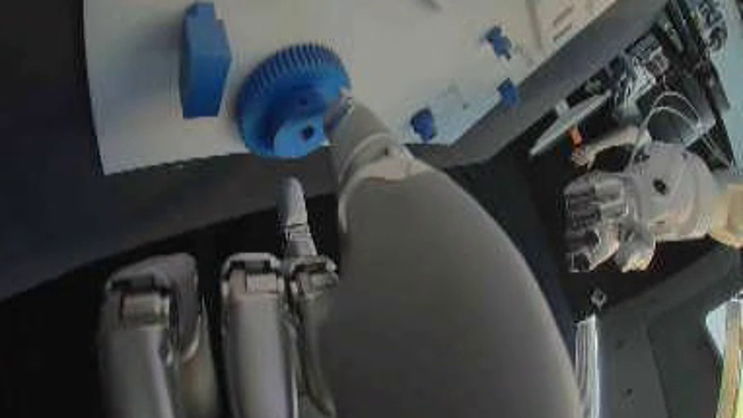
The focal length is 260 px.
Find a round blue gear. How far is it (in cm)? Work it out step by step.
Position in the image: (283, 102)
Edges: (262, 156), (314, 45)
Size in the image = √((314 - 262)² + (156 - 45)²) = 123 px
True size ≈ 5.5 cm
Distance from the camera = focal length × true size / size in the image = 260 × 5.5 / 123 = 11.6 cm
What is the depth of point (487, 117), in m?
0.359
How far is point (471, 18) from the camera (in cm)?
13.7
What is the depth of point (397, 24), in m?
0.120
